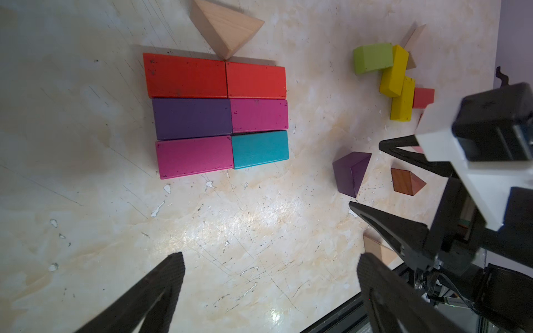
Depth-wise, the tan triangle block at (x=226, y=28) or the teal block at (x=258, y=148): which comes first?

tan triangle block

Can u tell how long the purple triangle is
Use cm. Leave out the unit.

5.4

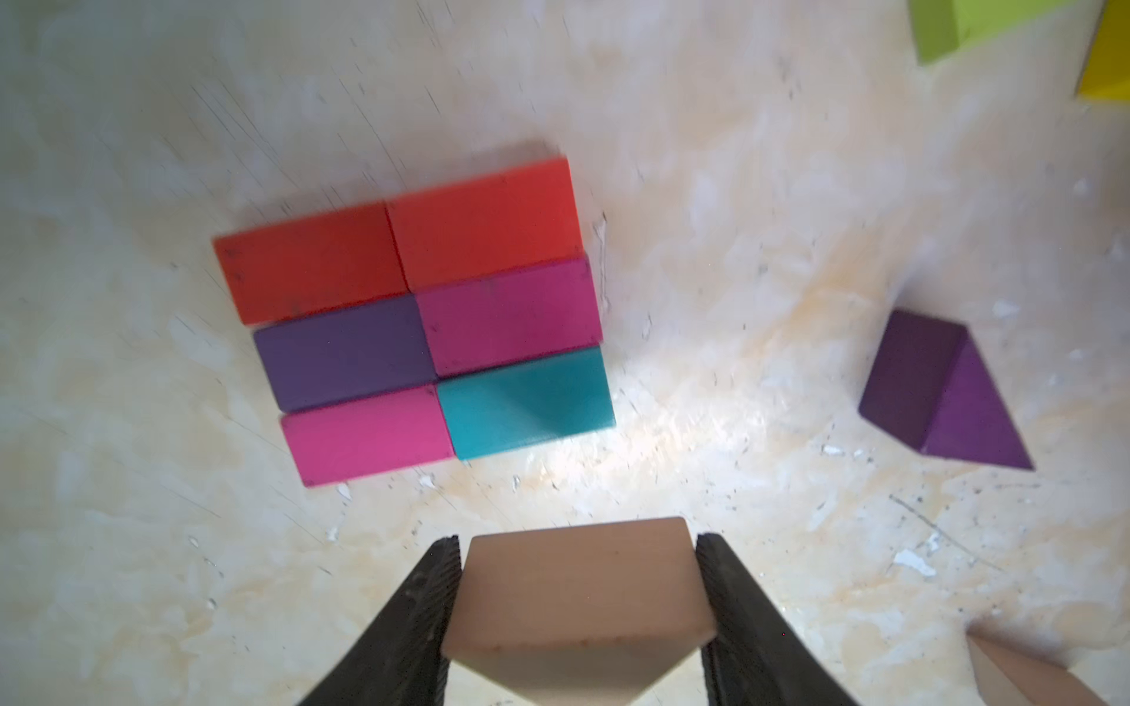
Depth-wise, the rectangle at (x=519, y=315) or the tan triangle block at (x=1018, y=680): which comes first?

rectangle

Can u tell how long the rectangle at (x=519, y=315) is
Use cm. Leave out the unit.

6.0

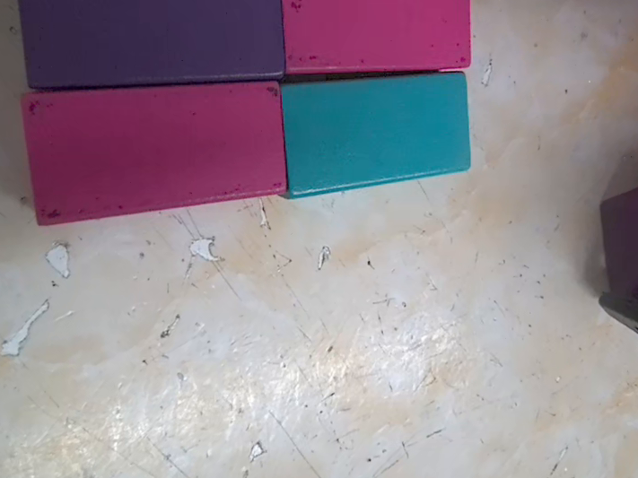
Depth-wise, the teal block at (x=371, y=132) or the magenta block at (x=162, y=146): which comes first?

magenta block

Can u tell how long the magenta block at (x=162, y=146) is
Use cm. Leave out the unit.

5.9

